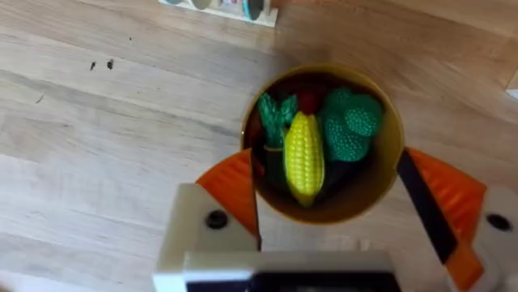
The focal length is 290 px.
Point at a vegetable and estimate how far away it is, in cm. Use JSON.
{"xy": [303, 156], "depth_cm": 23.6}
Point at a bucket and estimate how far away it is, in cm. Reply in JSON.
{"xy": [388, 162], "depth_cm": 26.1}
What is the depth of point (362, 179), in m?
0.29
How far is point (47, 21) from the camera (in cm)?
31.7
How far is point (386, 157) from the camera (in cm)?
26.5
